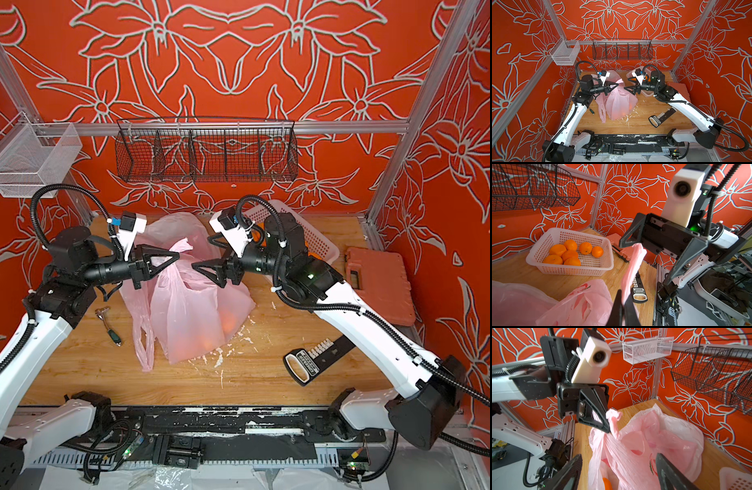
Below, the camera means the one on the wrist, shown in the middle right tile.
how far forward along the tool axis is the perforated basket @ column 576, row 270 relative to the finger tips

0.262 m

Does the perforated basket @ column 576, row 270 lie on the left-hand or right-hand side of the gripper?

Left

